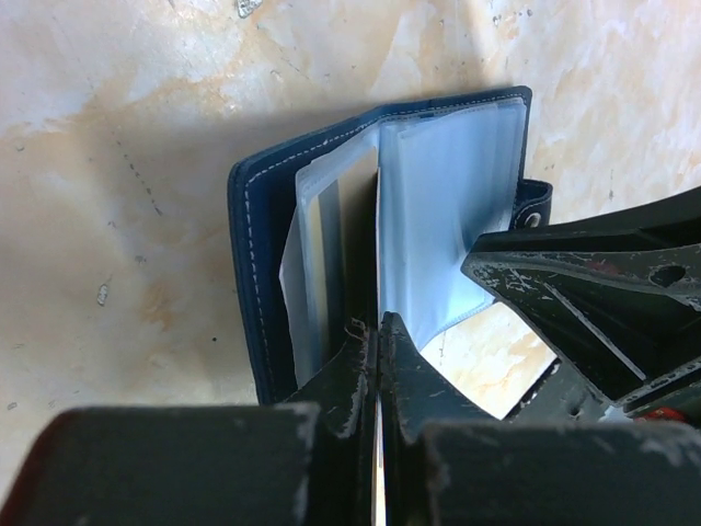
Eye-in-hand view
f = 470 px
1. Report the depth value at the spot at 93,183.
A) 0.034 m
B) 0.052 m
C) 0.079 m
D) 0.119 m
D
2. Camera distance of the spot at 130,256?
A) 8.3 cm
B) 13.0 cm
B
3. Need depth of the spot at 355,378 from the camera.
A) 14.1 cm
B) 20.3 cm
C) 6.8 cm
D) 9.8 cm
D
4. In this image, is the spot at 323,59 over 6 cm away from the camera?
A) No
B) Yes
B
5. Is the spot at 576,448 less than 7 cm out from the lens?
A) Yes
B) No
A
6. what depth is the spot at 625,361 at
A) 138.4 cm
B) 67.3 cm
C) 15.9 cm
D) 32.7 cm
C
